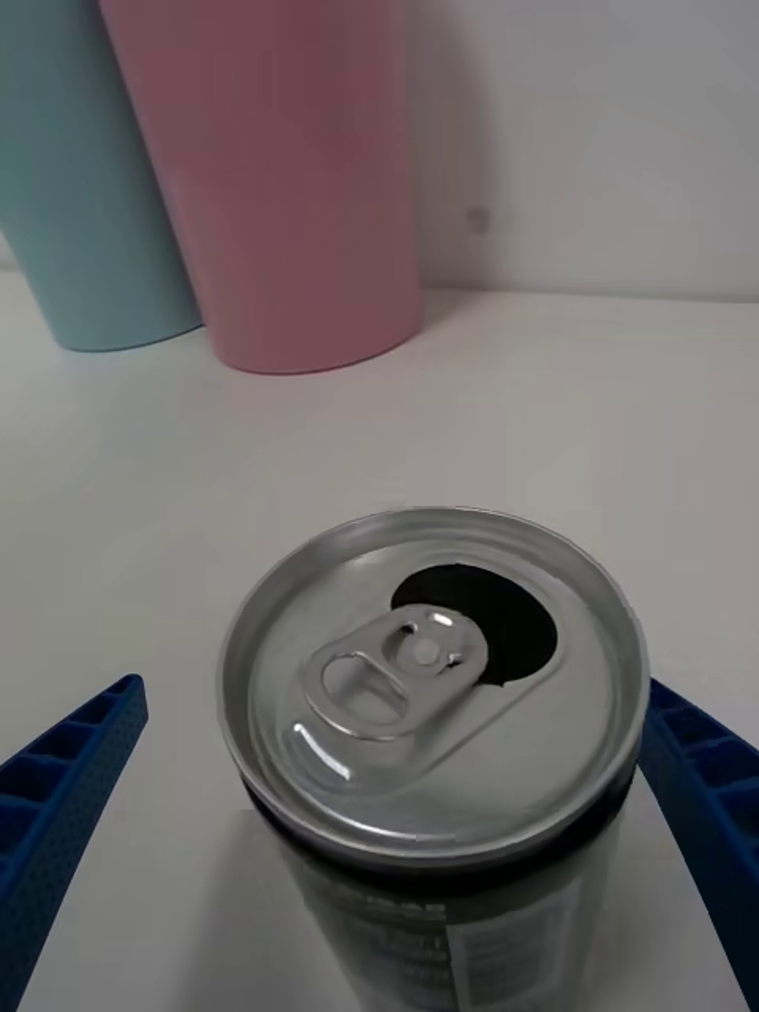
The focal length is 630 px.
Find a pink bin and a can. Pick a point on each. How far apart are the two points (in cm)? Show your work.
Pink bin: at (283, 166), depth ~ 31.4 cm
Can: at (449, 753), depth ~ 6.7 cm
Difference in the image plane ~ 20.8 cm
Depth difference = 31.4 - 6.7 = 24.7 cm
Straight-line distance = sqrt(difference in the image plane**2 + depth difference**2) = sqrt(20.8**2 + 24.7**2) = 32.3 cm
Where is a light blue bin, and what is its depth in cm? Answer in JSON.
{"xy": [79, 195], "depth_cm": 38.8}
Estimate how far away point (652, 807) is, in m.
0.15
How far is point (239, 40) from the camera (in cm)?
27.8
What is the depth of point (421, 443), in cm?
30.2
